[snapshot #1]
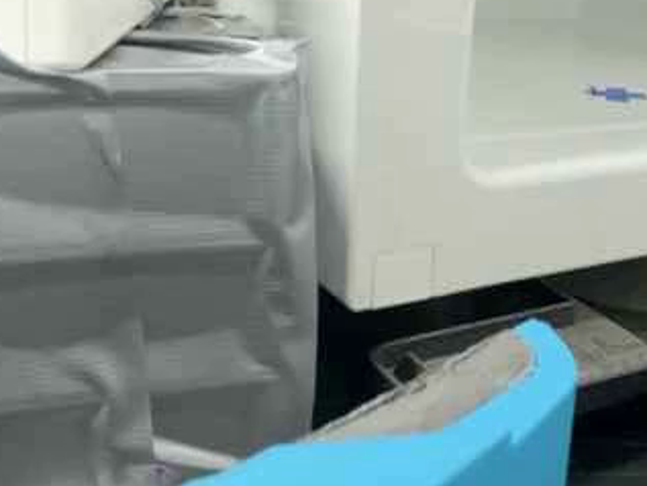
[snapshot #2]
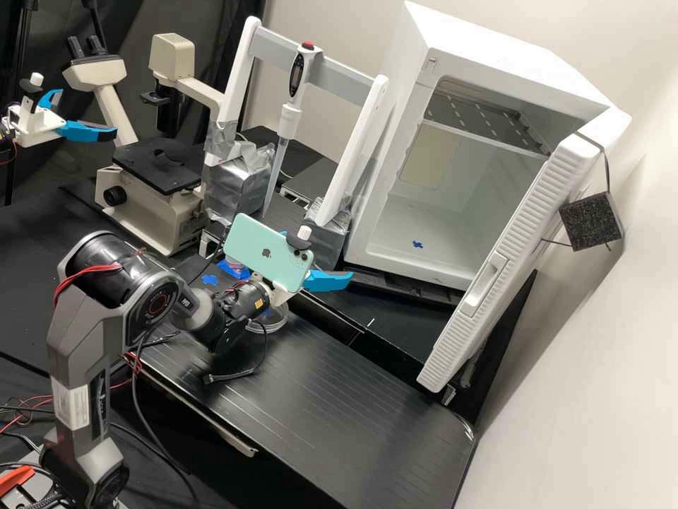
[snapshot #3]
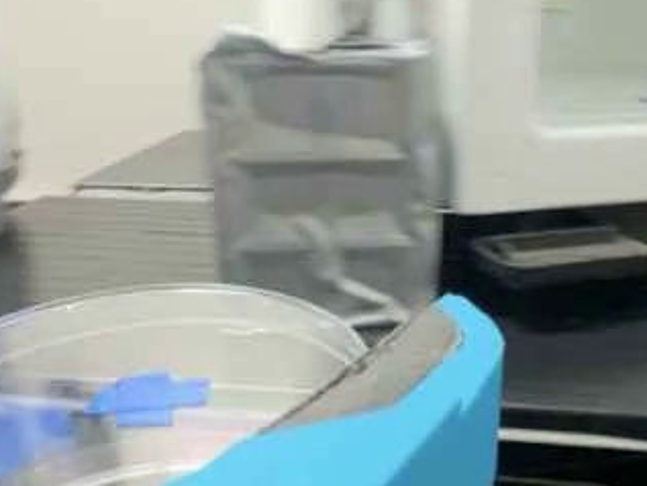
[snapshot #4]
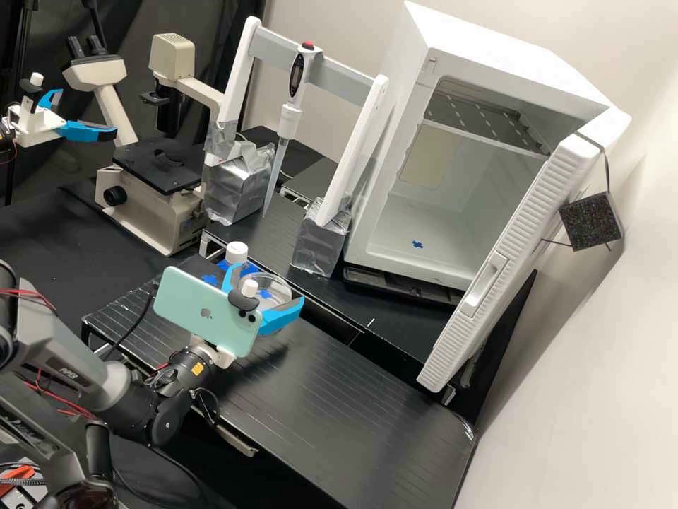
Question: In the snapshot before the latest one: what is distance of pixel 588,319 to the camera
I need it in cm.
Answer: 36.2cm

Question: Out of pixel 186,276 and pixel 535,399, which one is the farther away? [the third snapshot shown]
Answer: pixel 186,276

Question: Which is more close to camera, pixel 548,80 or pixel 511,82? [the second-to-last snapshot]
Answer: pixel 511,82

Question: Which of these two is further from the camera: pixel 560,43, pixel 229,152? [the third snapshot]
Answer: pixel 560,43

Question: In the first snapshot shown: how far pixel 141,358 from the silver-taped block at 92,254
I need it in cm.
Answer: 2.8cm

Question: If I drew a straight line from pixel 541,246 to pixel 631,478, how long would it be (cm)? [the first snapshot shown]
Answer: 6.9cm

